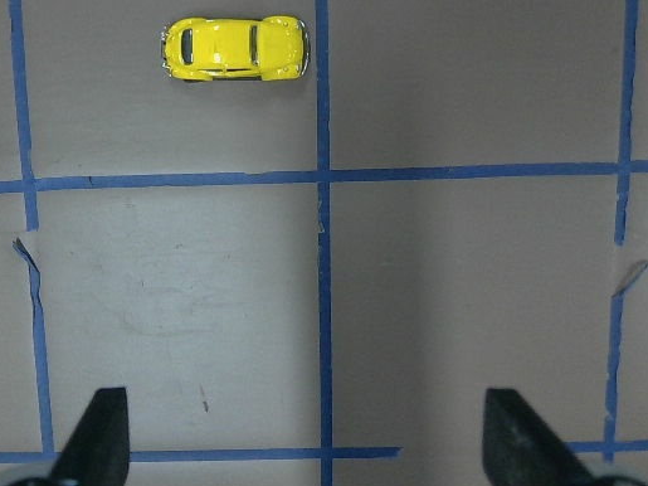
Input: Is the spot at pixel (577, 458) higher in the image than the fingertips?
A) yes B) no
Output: B
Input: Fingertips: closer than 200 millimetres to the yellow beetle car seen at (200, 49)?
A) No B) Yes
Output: A
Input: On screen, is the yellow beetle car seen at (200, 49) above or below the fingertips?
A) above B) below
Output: A
